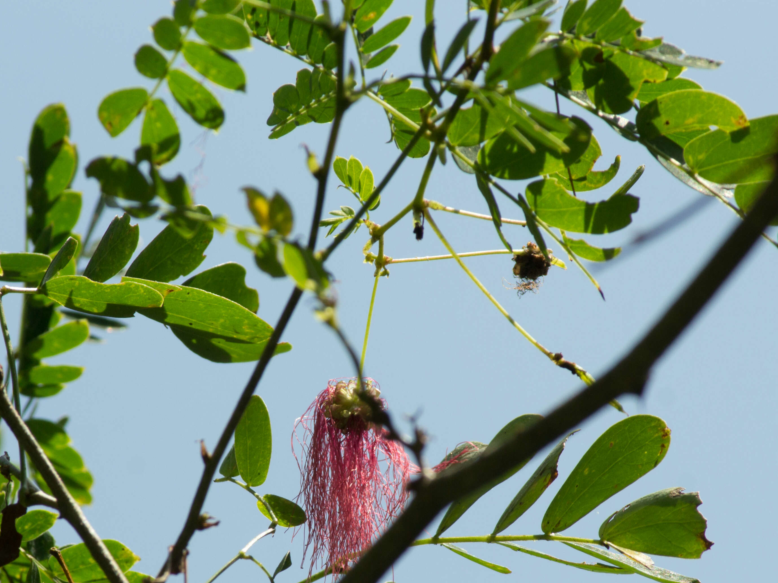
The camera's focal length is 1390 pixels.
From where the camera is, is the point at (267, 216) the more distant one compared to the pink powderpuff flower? No
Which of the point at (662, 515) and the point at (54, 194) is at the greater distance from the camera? Looks like the point at (54, 194).
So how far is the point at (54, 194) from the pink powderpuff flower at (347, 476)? Roughly 9.4 cm.
